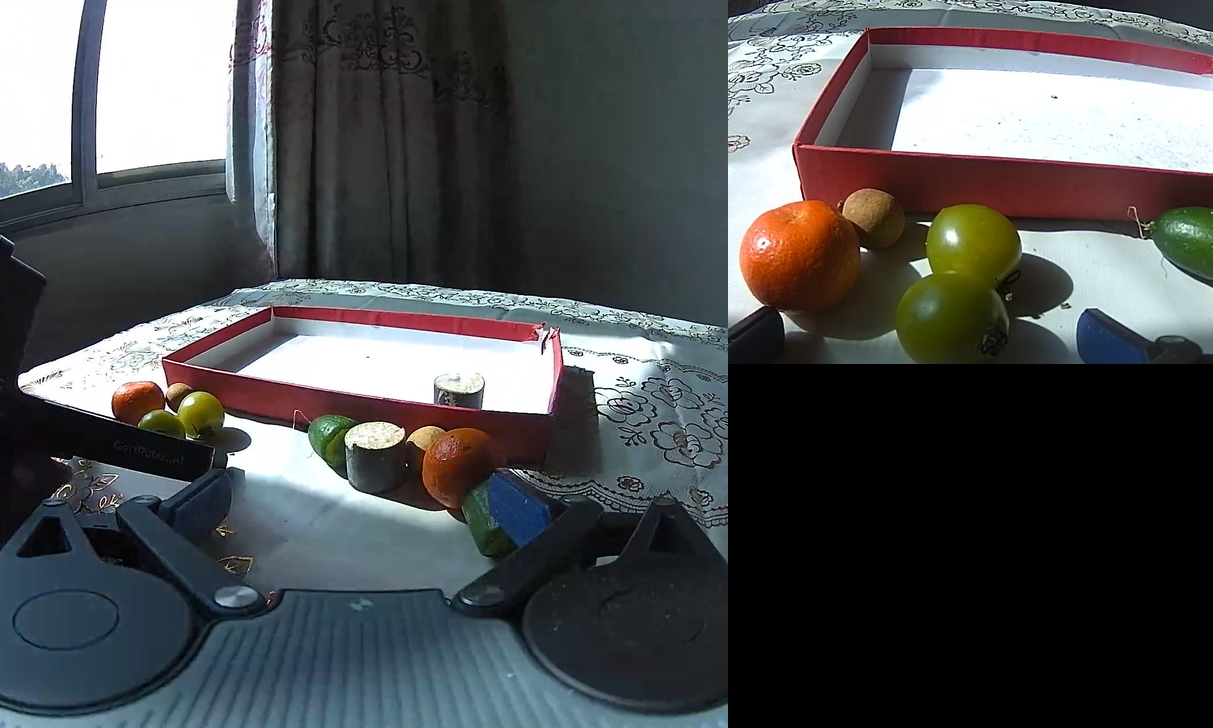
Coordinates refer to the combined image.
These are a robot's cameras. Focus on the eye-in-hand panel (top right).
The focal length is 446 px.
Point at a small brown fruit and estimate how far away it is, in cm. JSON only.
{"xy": [875, 219], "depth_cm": 17.2}
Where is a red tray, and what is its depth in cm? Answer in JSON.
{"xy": [1062, 188], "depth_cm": 18.3}
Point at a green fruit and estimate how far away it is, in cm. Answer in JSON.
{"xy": [1196, 233], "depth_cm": 16.1}
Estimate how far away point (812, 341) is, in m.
0.147
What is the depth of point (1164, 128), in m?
0.274
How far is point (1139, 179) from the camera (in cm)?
17.6
